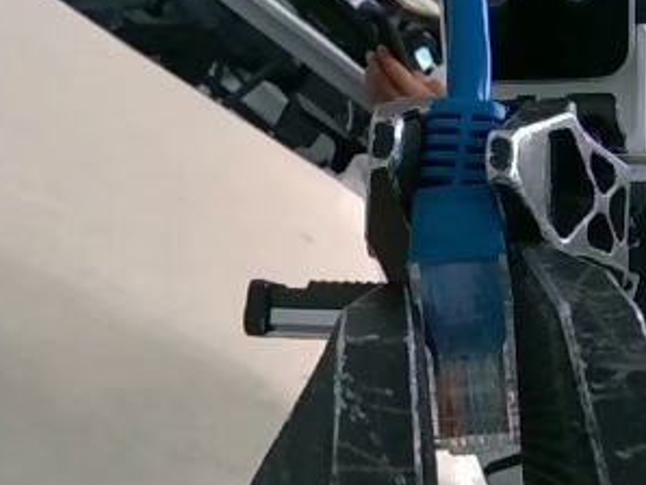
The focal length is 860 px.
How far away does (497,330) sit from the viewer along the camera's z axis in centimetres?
8.8

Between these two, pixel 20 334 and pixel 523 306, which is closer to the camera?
pixel 523 306

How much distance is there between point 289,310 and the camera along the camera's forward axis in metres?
0.17

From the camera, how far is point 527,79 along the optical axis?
19.1 cm

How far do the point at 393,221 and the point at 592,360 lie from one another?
36 millimetres

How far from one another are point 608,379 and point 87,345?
0.27 m

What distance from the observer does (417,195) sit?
0.10 metres

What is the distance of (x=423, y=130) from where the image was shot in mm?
100

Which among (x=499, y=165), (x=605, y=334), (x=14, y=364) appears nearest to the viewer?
(x=605, y=334)

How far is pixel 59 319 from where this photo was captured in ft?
1.05

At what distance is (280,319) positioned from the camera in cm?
17.3

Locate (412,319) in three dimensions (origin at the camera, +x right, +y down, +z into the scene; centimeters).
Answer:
(0.9, 0.8, 8.5)

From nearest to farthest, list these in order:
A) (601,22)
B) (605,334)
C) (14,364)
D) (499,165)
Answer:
(605,334) < (499,165) < (601,22) < (14,364)

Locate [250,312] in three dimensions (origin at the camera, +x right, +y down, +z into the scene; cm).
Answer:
(-1.5, 1.5, 17.9)

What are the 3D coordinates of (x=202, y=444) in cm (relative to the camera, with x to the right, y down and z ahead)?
(-4.3, 7.3, 31.1)

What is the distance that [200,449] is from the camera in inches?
12.11

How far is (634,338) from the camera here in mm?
74

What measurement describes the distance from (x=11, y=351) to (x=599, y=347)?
255 mm

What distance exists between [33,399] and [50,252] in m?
0.09

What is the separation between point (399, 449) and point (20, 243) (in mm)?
307

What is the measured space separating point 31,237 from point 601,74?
24.9 centimetres

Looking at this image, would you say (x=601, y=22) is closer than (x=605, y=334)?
No
